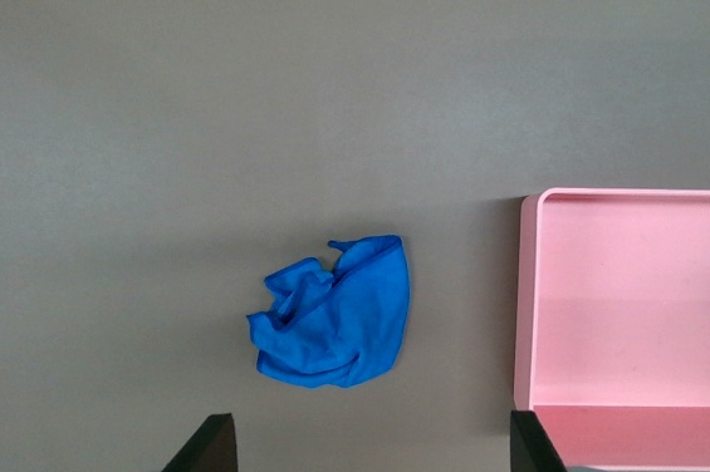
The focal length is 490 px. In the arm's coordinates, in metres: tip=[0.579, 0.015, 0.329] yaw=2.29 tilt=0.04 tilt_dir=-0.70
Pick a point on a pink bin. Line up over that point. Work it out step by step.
Pink bin: at (660, 315)
Where the gripper would land: (402, 265)
Gap right in the image ≈ 0.263 m
Gap up in the image ≈ -0.055 m
Image right, in the arm's axes = (cos(yaw), sin(yaw)) = (cos(2.29), sin(2.29)) = (-0.659, 0.752)
Image up, in the arm's axes = (-sin(yaw), cos(yaw)) = (-0.752, -0.659)
Move = gap right · image right + gap up · image up = 0.263 · (-0.659, 0.752) + (-0.055) · (-0.752, -0.659) = (-0.132, 0.234) m
Target = tip + move = (0.579, 0.015) + (-0.132, 0.234) = (0.447, 0.249) m
Length of the move = √((-0.132)² + 0.234²) = 0.269 m
Lined up before moving (within 0.02 m)? 0.269 ≥ 0.02, so no
